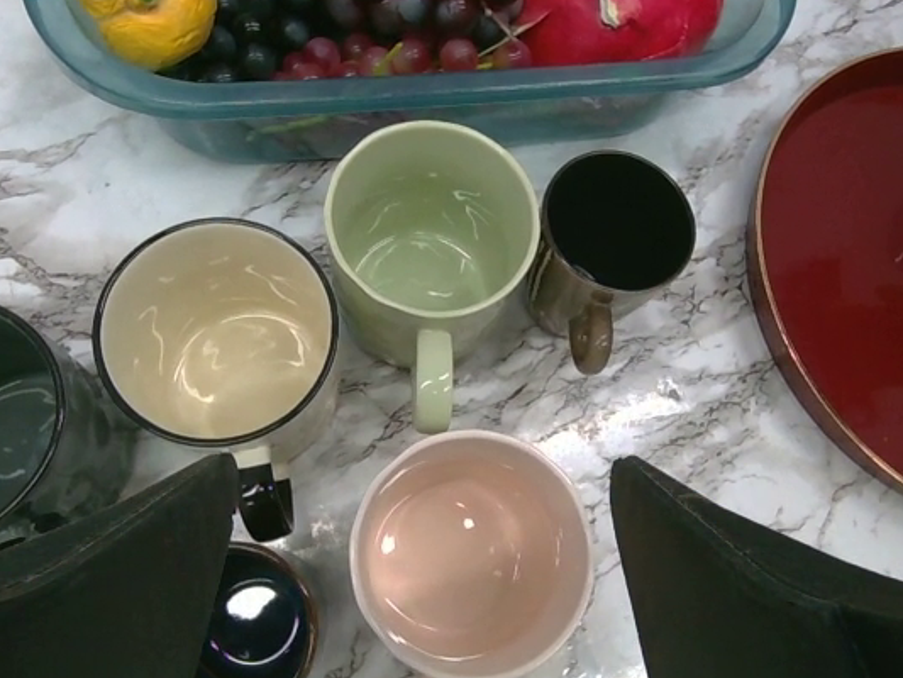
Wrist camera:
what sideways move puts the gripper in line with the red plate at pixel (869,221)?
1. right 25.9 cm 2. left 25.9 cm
1.
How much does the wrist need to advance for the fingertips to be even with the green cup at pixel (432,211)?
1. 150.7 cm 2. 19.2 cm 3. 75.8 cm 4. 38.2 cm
2.
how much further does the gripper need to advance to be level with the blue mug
1.4 cm.
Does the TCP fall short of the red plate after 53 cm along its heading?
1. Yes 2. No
2.
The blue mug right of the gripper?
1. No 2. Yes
1.
